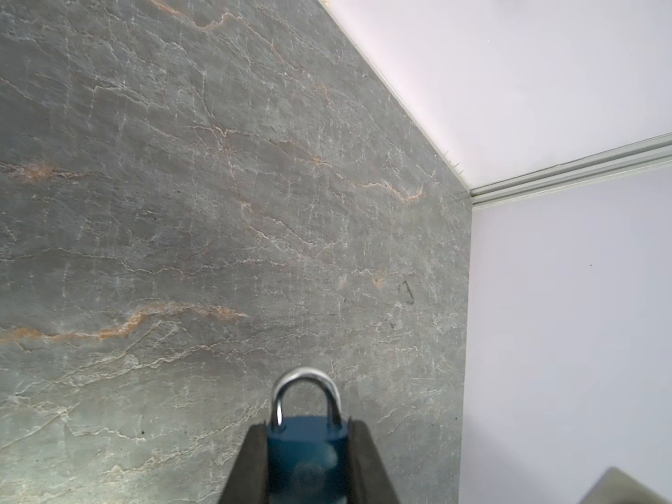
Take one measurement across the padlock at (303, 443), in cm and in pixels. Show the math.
Physical size: about 2.2 cm
Opposite edges: (267, 443), (347, 443)
Apparent size = 347 - 267 = 80 px
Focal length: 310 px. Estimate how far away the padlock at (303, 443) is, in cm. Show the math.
Distance from the camera = focal length * physical size / apparent size = 310 * 2.2 / 80 = 8.5 cm
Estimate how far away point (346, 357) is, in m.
0.384
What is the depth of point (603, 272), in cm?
54.2
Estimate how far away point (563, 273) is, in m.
0.580
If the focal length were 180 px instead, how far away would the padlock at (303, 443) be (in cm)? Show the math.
Distance from the camera = focal length * physical size / apparent size = 180 * 2.2 / 80 = 5.0 cm
